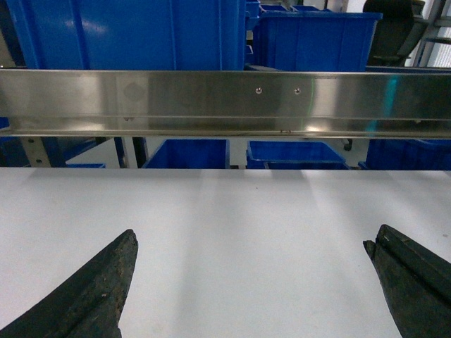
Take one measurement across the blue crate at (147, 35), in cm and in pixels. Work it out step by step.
Real span ≈ 31.5 cm
Endpoints: (17, 35), (244, 35)
Span in the image = 244 − 17 = 227 px
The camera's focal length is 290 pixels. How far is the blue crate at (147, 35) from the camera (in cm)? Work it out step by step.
Depth = focal length × real span / span in the image = 290 × 31.5 / 227 = 40.2 cm
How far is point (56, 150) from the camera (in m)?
0.660
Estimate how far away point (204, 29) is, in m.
0.386
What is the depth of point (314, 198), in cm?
46.1
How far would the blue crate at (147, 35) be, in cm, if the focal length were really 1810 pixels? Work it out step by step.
Depth = focal length × real span / span in the image = 1810 × 31.5 / 227 = 251.2 cm
